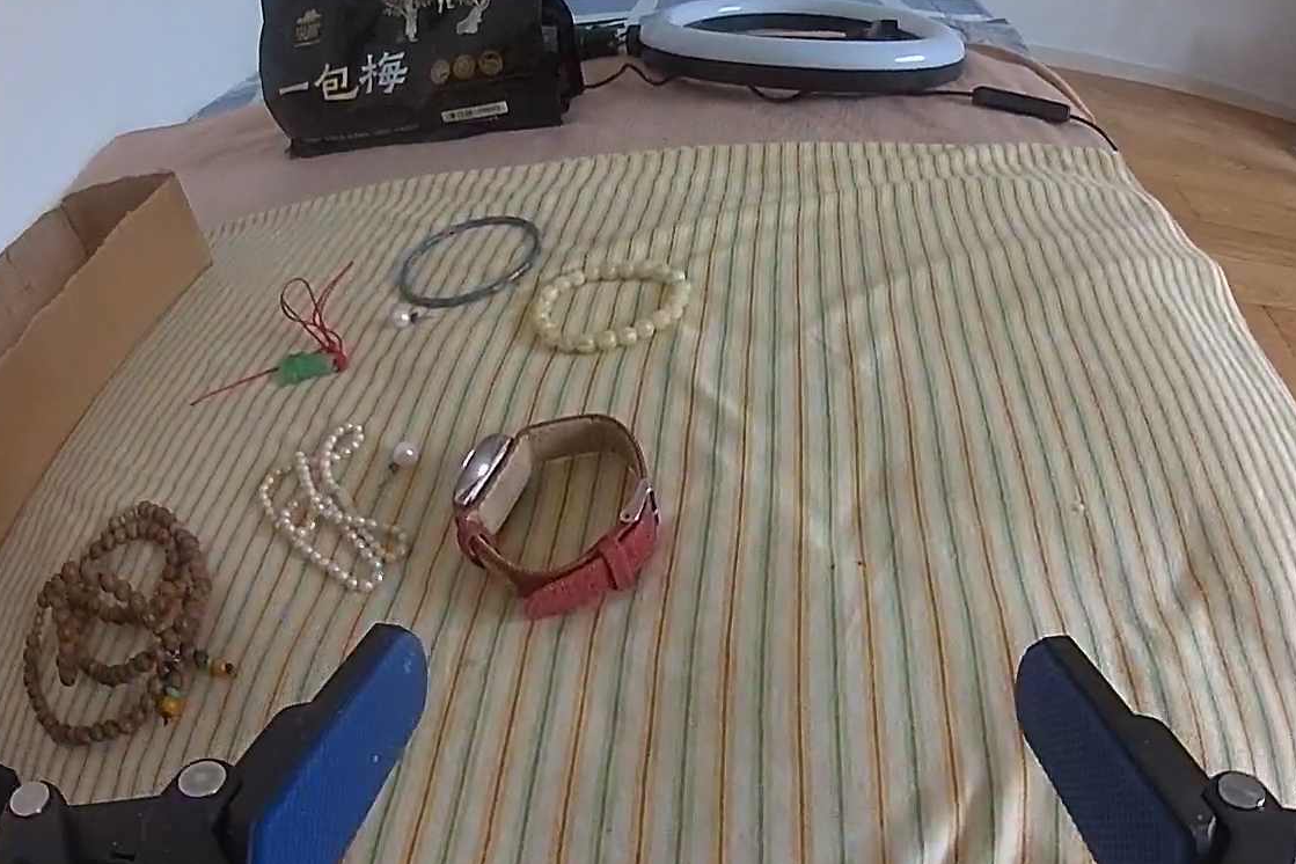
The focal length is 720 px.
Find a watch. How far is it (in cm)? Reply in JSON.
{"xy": [492, 477], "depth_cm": 20.4}
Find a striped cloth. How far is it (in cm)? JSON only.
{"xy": [731, 837], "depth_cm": 14.6}
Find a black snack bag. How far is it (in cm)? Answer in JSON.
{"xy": [434, 33], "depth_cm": 39.9}
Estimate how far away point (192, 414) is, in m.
0.256
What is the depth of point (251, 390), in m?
0.264
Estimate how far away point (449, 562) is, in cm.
20.5
